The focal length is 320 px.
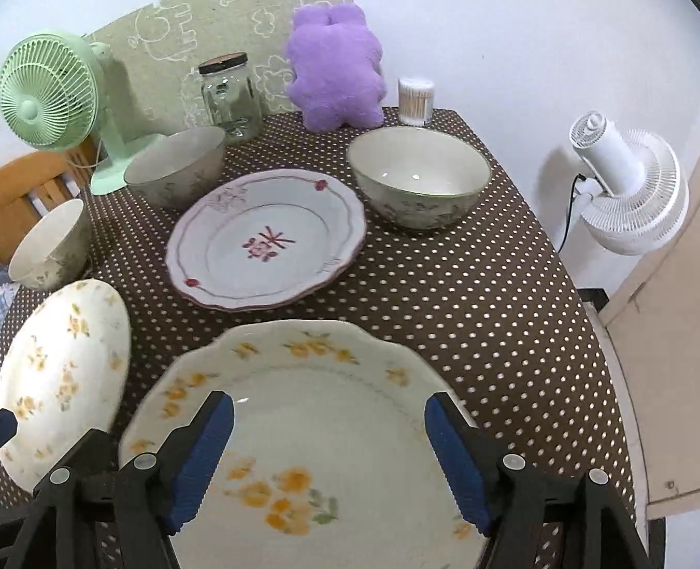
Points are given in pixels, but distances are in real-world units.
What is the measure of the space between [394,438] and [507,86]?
62.8cm

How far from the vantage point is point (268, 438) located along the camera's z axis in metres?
0.170

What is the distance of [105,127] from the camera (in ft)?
1.174

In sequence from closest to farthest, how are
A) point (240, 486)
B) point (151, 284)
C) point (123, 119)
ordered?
point (240, 486) → point (151, 284) → point (123, 119)

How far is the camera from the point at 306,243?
27.8 centimetres

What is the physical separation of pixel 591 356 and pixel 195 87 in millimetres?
670

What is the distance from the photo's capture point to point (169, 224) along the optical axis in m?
0.322

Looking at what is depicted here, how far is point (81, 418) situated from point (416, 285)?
0.982 feet

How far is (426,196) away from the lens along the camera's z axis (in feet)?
0.715

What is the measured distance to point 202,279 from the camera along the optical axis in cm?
23.6

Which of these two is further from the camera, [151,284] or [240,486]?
[151,284]

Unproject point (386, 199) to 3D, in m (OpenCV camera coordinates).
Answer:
(0.028, -0.065, 0.237)

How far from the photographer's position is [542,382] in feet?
0.649

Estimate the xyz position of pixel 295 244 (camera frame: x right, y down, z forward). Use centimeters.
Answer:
(-4.8, -3.5, 27.8)

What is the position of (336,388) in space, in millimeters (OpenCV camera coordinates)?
(-8, 63, 187)

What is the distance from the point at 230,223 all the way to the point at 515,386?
11.34 inches

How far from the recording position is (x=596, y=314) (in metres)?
1.047

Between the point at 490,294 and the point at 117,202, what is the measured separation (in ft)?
1.613

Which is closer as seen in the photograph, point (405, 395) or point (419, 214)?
point (405, 395)

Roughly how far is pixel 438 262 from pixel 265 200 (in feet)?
0.588

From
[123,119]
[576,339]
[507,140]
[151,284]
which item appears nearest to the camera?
[576,339]

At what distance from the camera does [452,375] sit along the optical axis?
0.206m

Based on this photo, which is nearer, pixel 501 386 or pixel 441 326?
pixel 501 386
